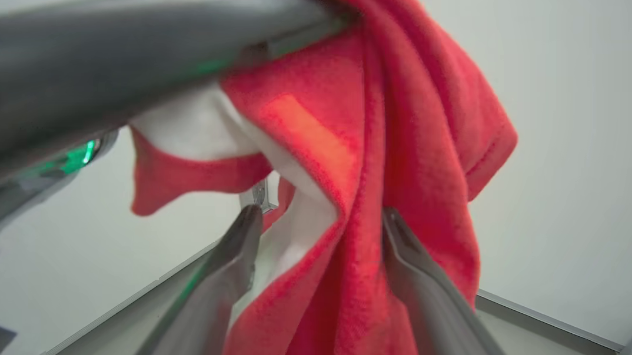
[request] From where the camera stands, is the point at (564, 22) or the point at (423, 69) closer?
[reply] The point at (423, 69).
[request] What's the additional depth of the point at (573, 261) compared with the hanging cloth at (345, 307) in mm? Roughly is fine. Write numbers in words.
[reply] Four hundred thirty-eight millimetres.
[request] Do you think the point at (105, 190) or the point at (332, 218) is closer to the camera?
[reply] The point at (332, 218).
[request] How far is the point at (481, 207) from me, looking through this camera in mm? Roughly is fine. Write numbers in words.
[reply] Five hundred eighty-nine millimetres.
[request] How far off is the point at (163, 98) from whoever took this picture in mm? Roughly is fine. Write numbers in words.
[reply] Sixty-seven millimetres.
